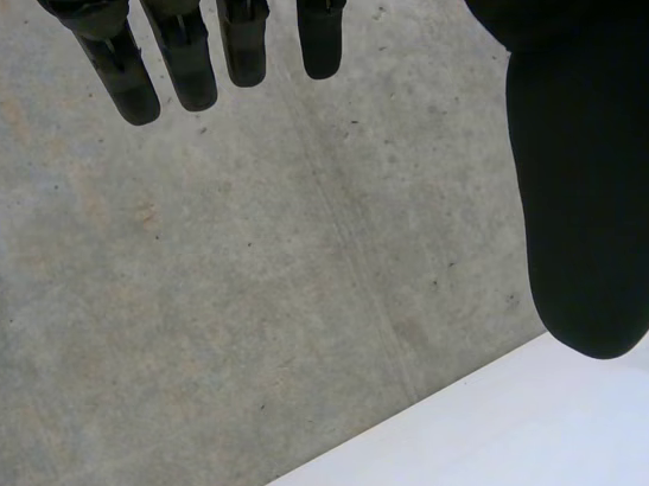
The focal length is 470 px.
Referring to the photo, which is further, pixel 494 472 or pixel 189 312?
pixel 189 312

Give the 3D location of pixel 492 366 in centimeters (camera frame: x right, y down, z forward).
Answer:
(25.9, 19.0, 70.9)

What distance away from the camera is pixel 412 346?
703mm

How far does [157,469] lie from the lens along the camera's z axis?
62.4 cm

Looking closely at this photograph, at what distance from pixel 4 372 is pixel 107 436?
0.496ft

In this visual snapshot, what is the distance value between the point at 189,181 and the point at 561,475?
0.554 metres

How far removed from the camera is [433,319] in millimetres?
711

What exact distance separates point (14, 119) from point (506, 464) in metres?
0.722

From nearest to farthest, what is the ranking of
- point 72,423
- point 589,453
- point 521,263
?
point 589,453 → point 72,423 → point 521,263

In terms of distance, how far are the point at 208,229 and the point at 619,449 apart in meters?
0.537

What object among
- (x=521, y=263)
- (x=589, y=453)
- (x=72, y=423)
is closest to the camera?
(x=589, y=453)

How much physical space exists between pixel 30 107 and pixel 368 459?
635mm

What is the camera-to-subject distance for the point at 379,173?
696mm

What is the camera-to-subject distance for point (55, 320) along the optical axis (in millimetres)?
604

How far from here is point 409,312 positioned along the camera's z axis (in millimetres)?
703

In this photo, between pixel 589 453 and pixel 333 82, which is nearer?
pixel 589 453

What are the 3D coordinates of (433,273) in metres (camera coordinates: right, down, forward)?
(0.167, 0.046, 0.712)

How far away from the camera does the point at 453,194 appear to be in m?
0.721

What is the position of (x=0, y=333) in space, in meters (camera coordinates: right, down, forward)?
(-0.408, 0.114, 0.592)

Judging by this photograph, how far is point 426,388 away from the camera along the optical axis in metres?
0.706

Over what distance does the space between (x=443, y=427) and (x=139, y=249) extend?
0.467 meters

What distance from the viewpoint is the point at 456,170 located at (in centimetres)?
72.2

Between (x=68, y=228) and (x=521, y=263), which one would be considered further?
(x=521, y=263)
